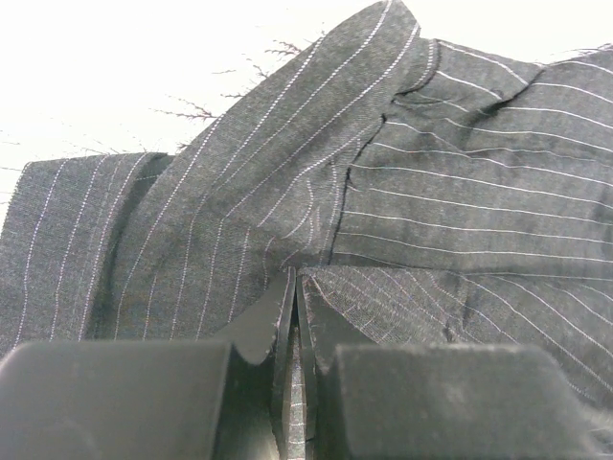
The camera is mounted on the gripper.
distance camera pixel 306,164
The range from the camera to pixel 306,164 is 13.2 cm.

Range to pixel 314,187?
The z-distance from the camera to pixel 314,187 is 14.0 cm.

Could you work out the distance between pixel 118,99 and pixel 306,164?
The segment joining pixel 118,99 and pixel 306,164 has a length of 7.6 cm.

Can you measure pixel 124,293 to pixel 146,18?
The real-world distance between pixel 124,293 and pixel 146,18 is approximately 10.6 cm.

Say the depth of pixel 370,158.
The camera is separated from pixel 370,158 by 16.7 cm.

